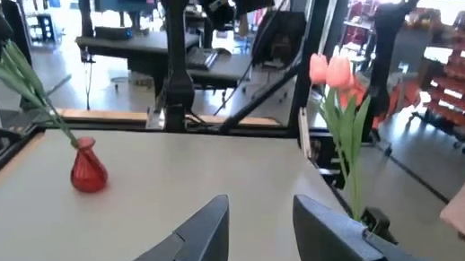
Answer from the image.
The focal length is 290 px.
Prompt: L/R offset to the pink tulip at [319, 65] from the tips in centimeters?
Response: 11.7 centimetres to the right, approximately.

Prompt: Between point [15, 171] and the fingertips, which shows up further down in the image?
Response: In the image, the fingertips appear further down.

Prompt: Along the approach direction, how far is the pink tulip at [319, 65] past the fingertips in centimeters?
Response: Looks like 36.9 centimetres.

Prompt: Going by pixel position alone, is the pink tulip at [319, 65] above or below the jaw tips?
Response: In the photo, the pink tulip at [319, 65] is above the jaw tips.

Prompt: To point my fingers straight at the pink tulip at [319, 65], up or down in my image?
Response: Up in the wrist-cam view.

